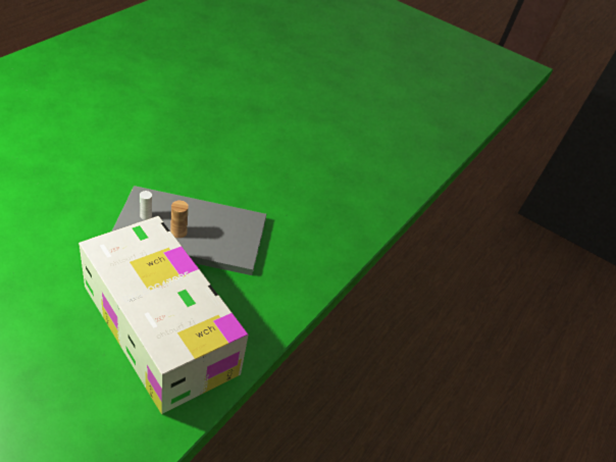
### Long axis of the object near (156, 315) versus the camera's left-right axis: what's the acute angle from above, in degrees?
53

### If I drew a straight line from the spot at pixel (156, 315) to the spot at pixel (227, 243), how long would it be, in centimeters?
20.4

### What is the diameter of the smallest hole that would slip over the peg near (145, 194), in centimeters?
1.6

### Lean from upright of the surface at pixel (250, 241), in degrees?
90

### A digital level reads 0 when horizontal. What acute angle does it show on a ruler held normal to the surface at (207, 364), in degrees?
0

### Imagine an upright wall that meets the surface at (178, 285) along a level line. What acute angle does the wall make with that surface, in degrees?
90

